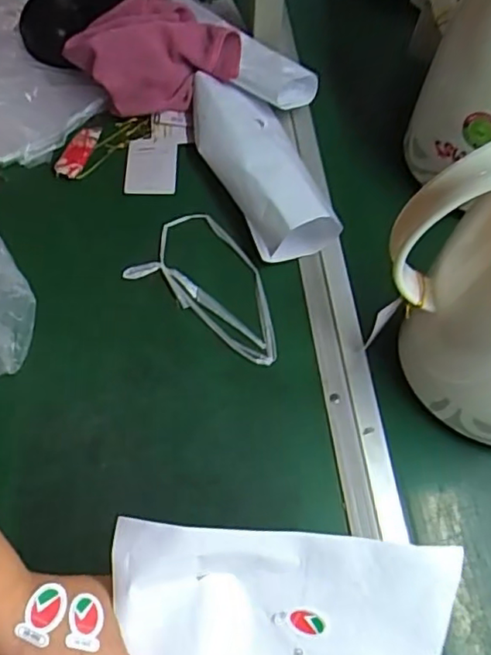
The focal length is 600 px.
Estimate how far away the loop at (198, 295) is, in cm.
53.6
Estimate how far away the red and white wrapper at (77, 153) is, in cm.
61.0
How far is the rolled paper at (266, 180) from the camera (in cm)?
57.0
